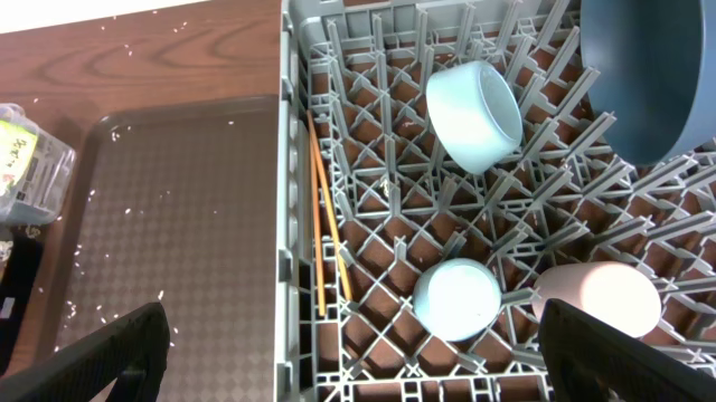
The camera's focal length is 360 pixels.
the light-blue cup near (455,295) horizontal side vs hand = right
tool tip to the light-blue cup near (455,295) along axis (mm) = 160
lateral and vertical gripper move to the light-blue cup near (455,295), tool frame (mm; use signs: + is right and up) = 80, -119
